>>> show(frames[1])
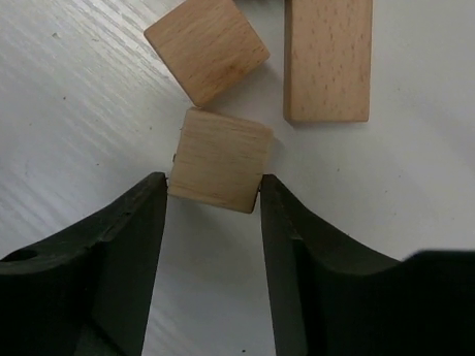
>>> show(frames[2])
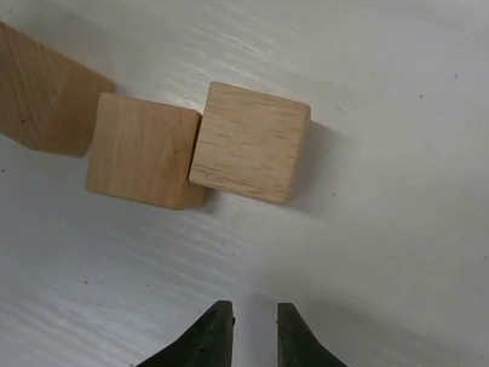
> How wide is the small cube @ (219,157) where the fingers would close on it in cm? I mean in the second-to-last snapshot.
3.0 cm
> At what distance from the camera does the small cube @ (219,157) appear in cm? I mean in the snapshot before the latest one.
13.4 cm
